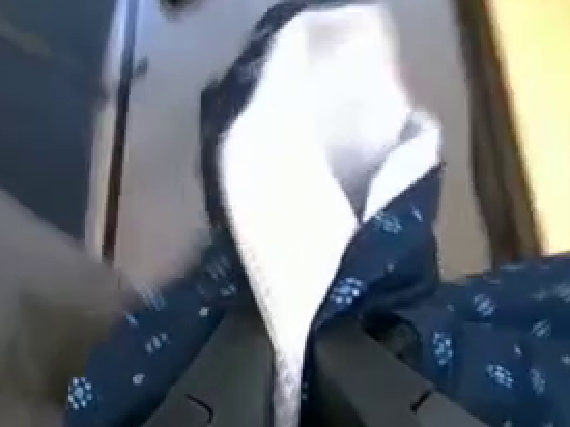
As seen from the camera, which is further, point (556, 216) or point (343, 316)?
point (556, 216)

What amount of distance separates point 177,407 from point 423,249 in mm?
59

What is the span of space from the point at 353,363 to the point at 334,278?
0.90 inches

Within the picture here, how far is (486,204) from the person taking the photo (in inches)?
13.66

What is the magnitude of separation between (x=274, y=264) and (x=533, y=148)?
0.894 feet

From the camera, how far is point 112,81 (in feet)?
7.536

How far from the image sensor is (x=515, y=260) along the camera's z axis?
326mm

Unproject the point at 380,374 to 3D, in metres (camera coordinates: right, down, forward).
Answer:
(0.011, 0.019, 0.080)

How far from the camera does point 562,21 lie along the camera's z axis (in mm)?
356

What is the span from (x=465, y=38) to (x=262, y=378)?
1.156 ft

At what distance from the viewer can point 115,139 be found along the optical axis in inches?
86.85

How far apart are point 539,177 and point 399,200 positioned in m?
0.237

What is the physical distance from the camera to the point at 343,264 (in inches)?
4.18

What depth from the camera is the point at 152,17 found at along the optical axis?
2.366m

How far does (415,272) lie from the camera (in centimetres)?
11.5

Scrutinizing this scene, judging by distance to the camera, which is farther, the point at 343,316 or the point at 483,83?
the point at 483,83

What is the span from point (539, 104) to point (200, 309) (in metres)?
0.285

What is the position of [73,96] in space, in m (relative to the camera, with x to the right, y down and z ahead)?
(-0.715, -0.394, 2.219)

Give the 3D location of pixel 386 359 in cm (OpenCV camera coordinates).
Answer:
(1.2, 1.8, 8.4)

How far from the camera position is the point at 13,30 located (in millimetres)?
2127
